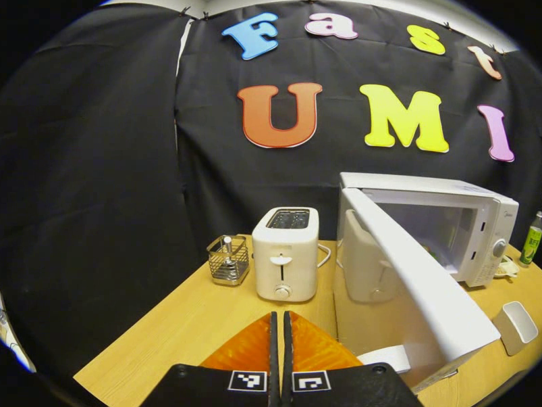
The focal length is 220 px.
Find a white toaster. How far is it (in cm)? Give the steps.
Location: (285, 230)
Edge pixels: (253, 254), (317, 254)
Size in pixels = 317 - 253 = 64 px
Real size ≈ 11.3 cm
Depth = focal length * real size / size in pixels = 220 * 11.3 / 64 = 38.8 cm
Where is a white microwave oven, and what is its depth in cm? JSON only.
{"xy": [424, 226], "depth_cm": 50.8}
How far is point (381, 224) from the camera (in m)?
0.175
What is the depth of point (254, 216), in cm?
80.0
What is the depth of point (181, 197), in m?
0.762
